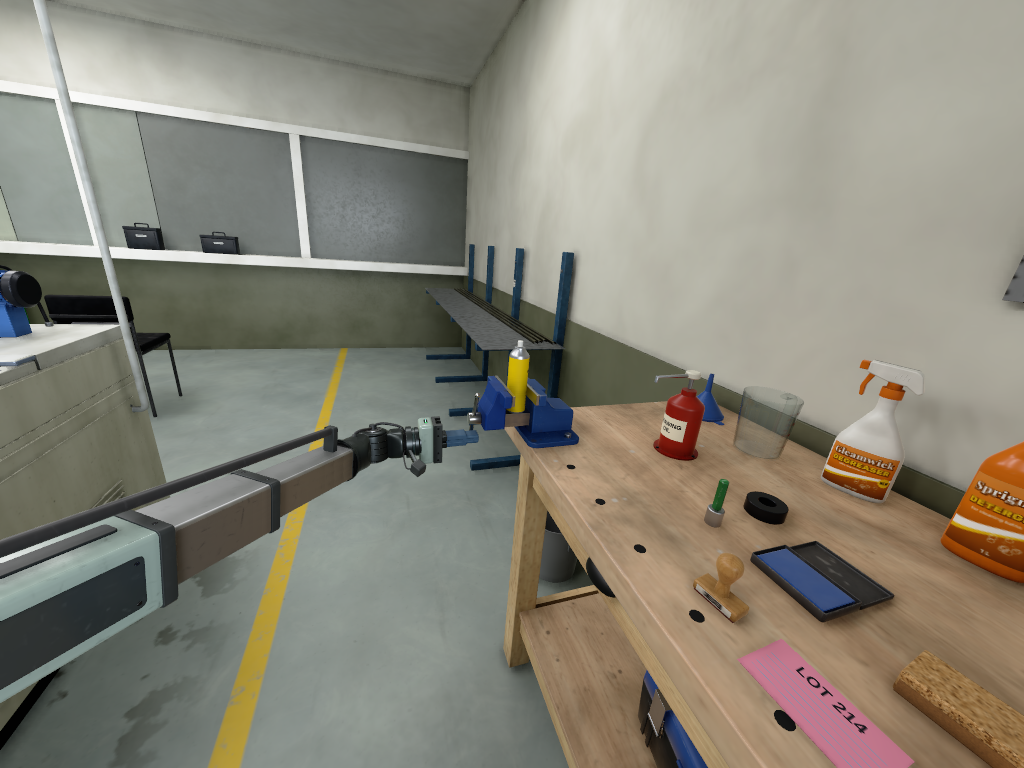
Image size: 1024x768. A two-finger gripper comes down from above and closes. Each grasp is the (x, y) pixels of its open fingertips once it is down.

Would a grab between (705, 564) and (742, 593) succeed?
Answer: Yes

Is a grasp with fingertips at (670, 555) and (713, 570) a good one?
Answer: No

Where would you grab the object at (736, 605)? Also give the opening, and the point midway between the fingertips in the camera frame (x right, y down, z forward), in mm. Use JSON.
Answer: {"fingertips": [[706, 562], [748, 592]], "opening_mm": 55, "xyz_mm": [276, 247, 498]}

